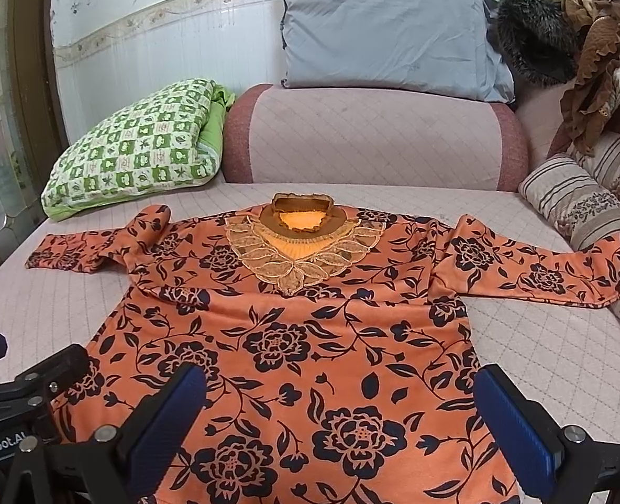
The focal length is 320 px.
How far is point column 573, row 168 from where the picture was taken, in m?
0.552 meters
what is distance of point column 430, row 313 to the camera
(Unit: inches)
13.3 inches
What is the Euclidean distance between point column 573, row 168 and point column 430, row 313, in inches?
23.2 inches
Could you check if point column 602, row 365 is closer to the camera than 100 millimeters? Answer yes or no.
no
